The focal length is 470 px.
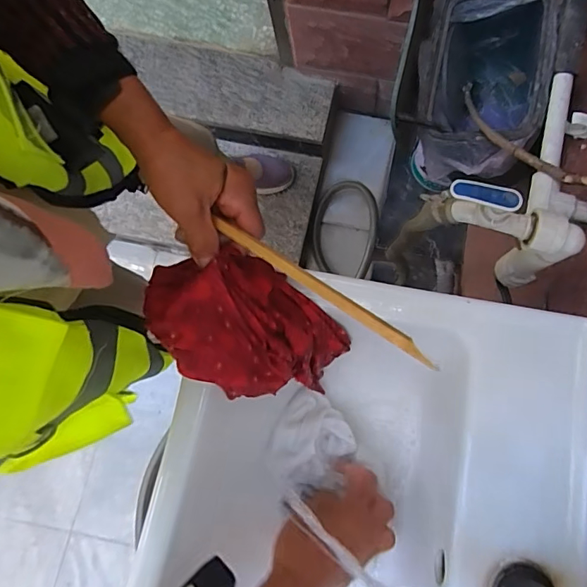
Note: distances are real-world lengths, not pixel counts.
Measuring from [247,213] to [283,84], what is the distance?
2.869 feet

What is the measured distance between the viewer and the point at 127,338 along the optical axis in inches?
18.12

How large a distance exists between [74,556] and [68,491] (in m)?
0.134

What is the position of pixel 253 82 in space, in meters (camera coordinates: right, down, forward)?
(-0.099, -0.537, 1.136)

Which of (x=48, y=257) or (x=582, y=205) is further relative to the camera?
(x=582, y=205)

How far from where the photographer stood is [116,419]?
1.492 ft

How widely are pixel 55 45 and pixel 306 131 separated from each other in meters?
0.827

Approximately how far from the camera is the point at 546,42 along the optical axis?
1.703 ft

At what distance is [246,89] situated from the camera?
1136 mm

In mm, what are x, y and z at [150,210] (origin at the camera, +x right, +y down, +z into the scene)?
(-348, -215, 1196)

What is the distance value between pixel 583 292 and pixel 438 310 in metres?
0.177

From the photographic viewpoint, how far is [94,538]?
1.179 m

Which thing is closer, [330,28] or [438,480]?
[438,480]

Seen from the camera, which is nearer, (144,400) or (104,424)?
(104,424)

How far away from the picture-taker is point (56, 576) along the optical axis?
1190mm

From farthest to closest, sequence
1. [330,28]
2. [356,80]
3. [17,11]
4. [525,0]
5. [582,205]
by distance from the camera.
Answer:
[356,80], [330,28], [525,0], [582,205], [17,11]

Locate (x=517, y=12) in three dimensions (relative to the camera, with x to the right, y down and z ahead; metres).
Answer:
(0.322, -0.404, 0.587)

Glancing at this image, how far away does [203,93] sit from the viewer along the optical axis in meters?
1.155

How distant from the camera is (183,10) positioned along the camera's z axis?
1.195 meters

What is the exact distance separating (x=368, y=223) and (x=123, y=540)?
907mm

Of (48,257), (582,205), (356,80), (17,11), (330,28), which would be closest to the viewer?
(48,257)

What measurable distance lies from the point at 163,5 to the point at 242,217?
3.738ft

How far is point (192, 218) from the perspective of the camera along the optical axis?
0.358 m
